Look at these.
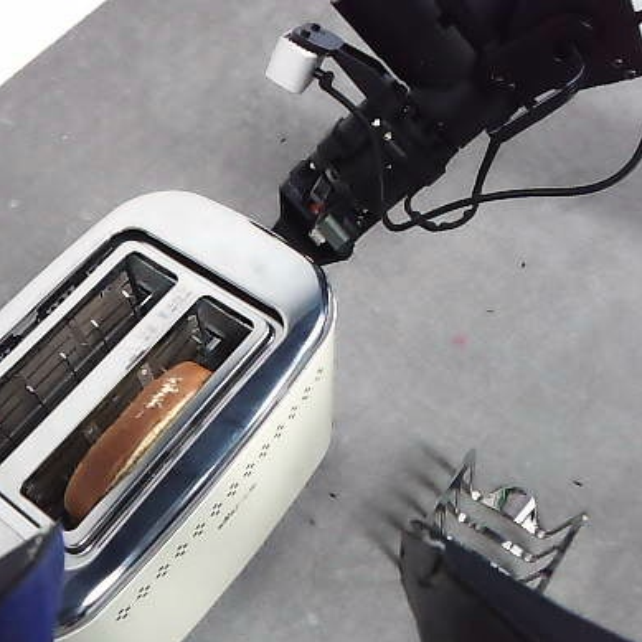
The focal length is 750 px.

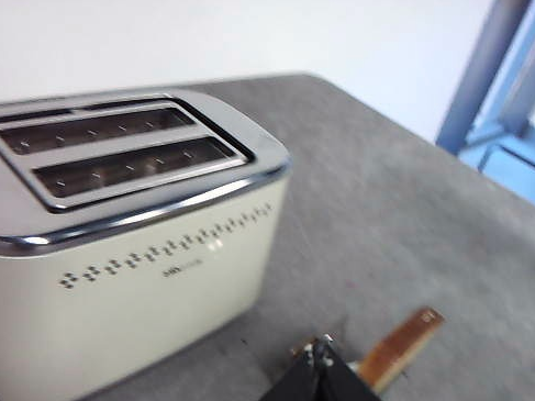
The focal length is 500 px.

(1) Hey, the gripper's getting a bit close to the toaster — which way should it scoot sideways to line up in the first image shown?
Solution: left
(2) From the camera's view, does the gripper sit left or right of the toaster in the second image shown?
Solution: right
